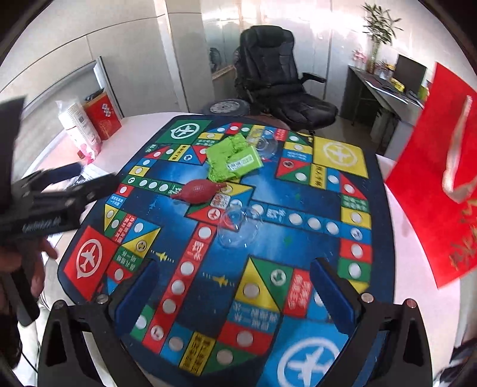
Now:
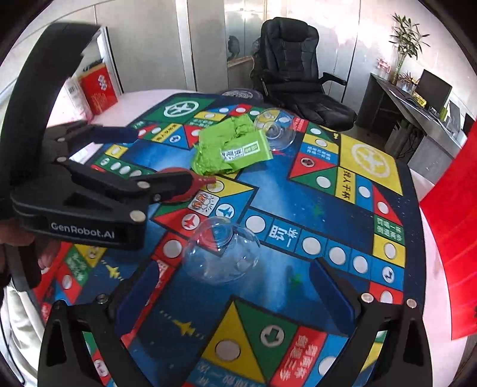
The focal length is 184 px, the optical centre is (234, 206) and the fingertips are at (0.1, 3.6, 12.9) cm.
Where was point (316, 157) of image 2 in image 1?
[295, 159]
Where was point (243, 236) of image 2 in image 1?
[250, 218]
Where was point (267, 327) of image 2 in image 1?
[274, 271]
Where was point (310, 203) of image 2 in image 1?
[292, 192]
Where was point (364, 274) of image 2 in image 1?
[335, 235]
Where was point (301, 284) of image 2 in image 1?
[291, 242]
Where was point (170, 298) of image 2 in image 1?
[208, 263]
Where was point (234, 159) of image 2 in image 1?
[236, 169]
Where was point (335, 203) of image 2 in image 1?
[310, 190]
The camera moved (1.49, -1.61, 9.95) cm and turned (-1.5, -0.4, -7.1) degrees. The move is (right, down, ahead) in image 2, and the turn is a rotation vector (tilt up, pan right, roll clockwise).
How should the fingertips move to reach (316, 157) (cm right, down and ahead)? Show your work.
Same point in image 1: (295, 159)
Lens distortion: too large to triangulate
Estimated depth ≈ 24.2 cm
Right of the camera ≈ 11.9 cm
Down from the camera ≈ -7.3 cm
From the fingertips = (right, down, depth) - fingertips = (11.9, -7.3, 24.2) - (0.1, 3.6, 12.9) = (11.8, -10.9, 11.3) cm
Is that point where the fingertips would close? no
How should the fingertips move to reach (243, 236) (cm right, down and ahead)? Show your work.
Same point in image 1: (250, 218)
Lens distortion: small
Without the rotation = (250, 218) rotated by (1.5, 0.4, 7.1) degrees = (250, 215)
Shift in y = 215 - 236 = -21 px
Pixels from centre = 215 - 206 = 9 px
Depth = (focal length · move down - pixels from centre · move ahead) / shift = (184 · (-1.61) - 9 · 9.95) / (-21) = (-296.24 - 89.55) / (-21) = -385.79 / (-21) = 18.4 cm
Right of the camera = (x - centre x) · depth / focal length = (243 - 234) · 18.4 / 184 = 0.9 cm
Down from the camera = (y - centre y) · depth / focal length = (236 - 206) · 18.4 / 184 = 3.0 cm
From the fingertips = (right, down, depth) - fingertips = (0.9, 3.0, 18.4) - (0.1, 3.6, 12.9) = (0.8, -0.6, 5.5) cm
Is that point where the fingertips would close? no
